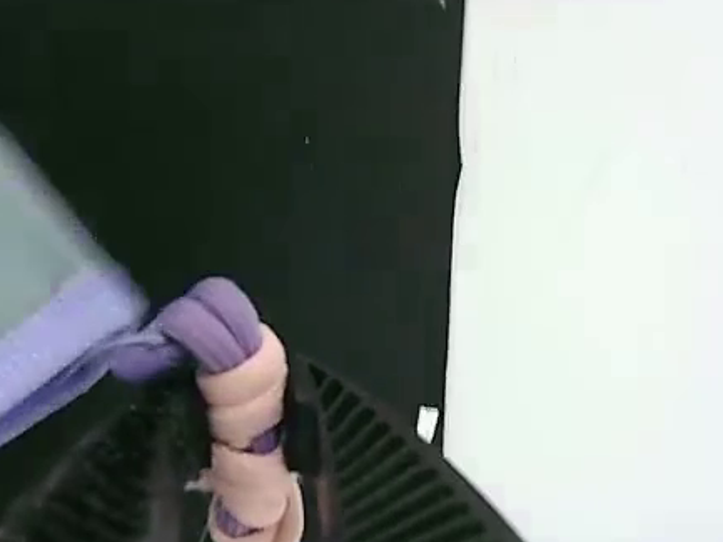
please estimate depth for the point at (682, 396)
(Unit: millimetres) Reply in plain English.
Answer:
Depth: 485 mm.
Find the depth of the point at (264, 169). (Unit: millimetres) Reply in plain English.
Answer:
I'd say 327 mm.
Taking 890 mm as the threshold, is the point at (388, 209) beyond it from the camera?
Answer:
No
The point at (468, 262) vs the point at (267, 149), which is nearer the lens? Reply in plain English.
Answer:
The point at (267, 149) is in front.
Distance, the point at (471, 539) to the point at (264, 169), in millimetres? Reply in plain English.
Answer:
I'd say 252 mm.
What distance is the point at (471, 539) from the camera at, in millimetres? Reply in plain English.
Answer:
Depth: 94 mm.
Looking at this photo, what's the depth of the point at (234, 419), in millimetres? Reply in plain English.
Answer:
Looks like 124 mm.
